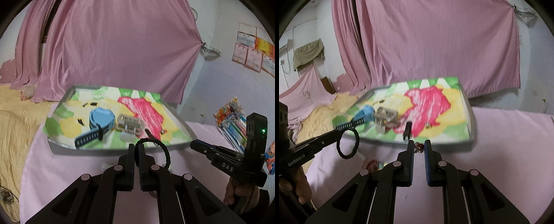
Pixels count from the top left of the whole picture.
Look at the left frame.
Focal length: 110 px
Between the surface at [141, 48] and the surface at [71, 84], the one lying at greater depth is the surface at [141, 48].
The camera sees the surface at [101, 151] at a depth of 6.2 inches.
The z-distance from the camera to the surface at [218, 167] is 4.1 inches.
A straight line from the surface at [141, 48] to the surface at [71, 84] would be 26.8 inches long.
